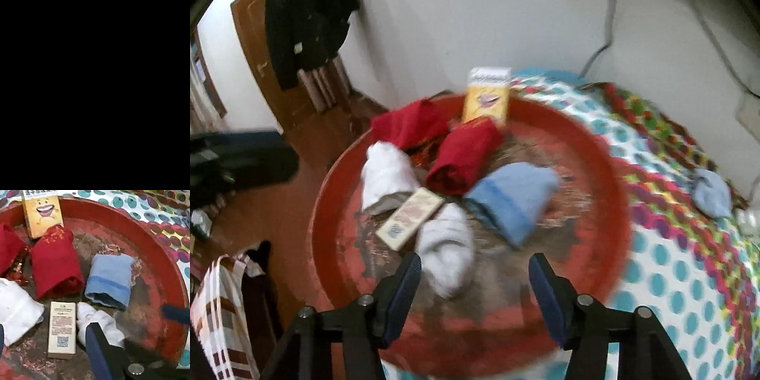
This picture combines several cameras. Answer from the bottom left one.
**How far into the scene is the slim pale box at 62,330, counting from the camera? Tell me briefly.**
In camera coordinates, the slim pale box at 62,330 has a depth of 0.229 metres.

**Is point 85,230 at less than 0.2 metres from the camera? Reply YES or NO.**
NO

